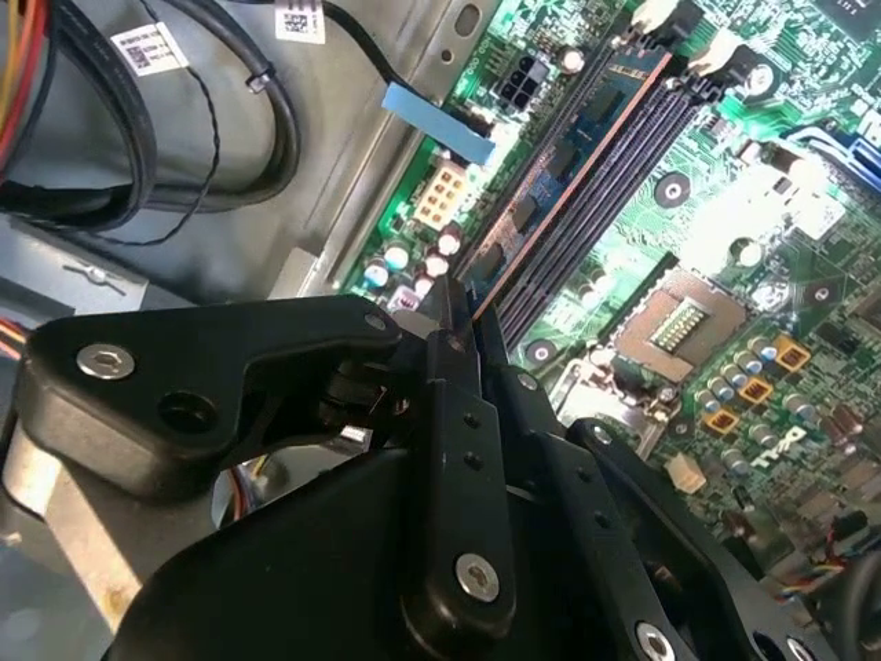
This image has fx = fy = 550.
The processor socket at (675, 324) is approximately 39mm in width.
Comparing the ram at (571, 152) and the processor socket at (675, 324), the smaller distance from the camera belongs to the ram.
The distance separating the ram at (571, 152) and the processor socket at (675, 324) is roughly 87mm.
